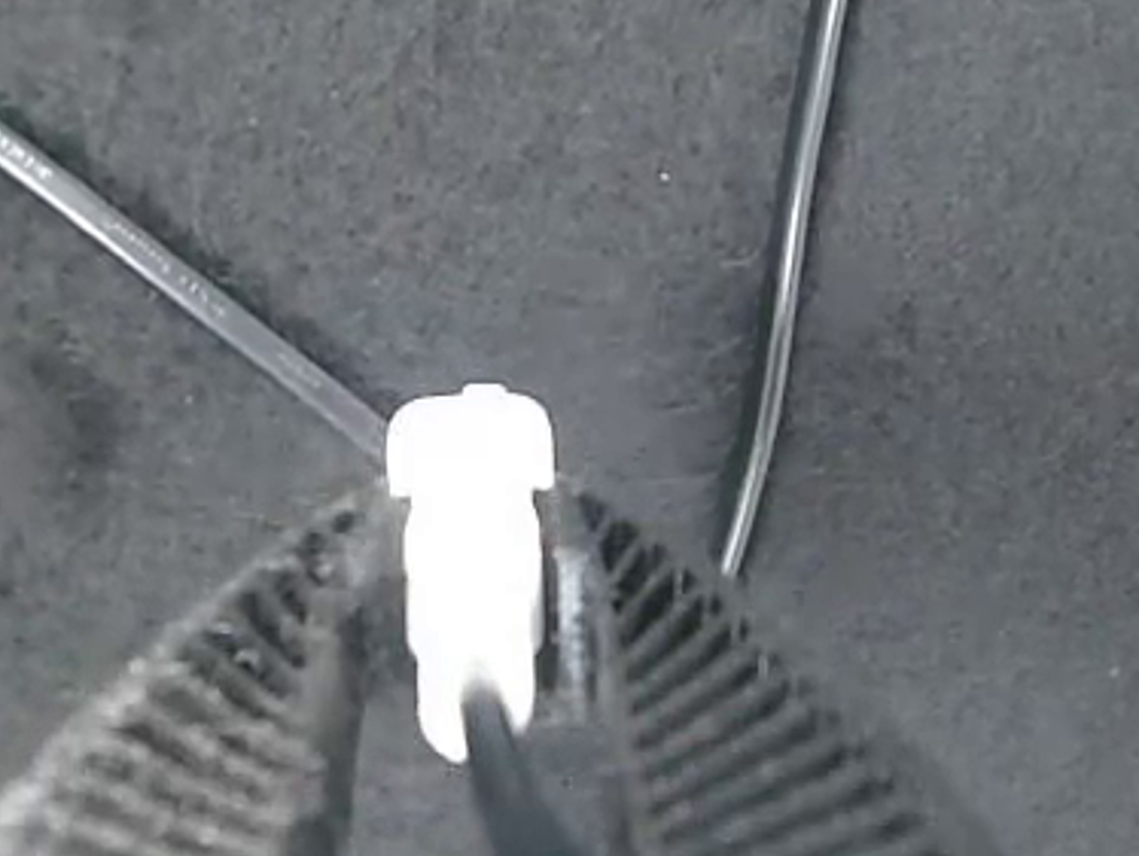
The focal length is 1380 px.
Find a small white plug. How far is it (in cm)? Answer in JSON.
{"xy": [470, 562], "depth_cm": 11.6}
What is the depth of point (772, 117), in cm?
17.0
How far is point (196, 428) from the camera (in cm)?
17.1
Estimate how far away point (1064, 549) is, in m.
0.180
